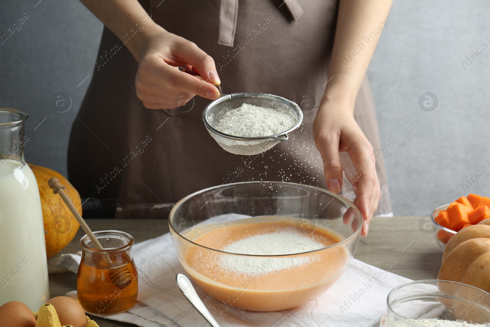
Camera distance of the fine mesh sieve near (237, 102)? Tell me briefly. Estimated at 92.6 cm.
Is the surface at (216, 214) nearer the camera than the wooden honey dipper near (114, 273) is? No
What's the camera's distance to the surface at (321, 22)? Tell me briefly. The surface at (321, 22) sits about 109.8 cm away.
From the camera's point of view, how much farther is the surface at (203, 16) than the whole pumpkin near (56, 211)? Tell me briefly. 19.3 cm, approximately.
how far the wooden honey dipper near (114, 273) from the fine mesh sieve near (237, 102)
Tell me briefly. About 30.4 cm, straight-line.
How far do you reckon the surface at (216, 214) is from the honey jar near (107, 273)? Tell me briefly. Estimated: 22.3 cm.
